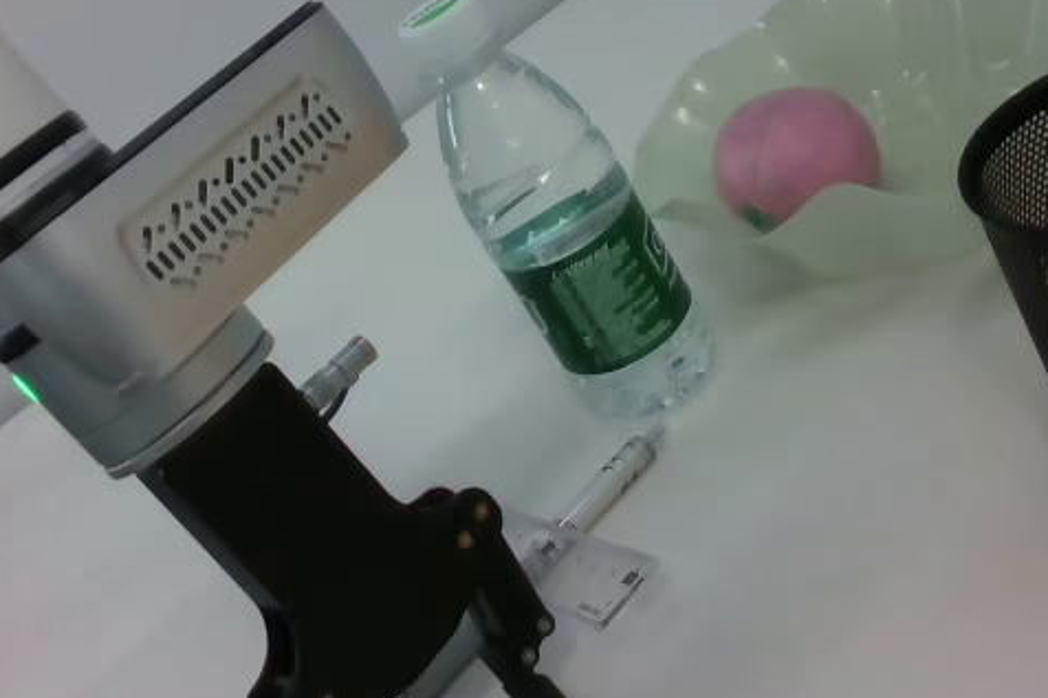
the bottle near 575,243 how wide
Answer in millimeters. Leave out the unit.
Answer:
59
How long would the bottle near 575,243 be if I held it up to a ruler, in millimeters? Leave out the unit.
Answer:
183
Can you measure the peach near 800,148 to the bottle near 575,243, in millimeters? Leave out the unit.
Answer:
109
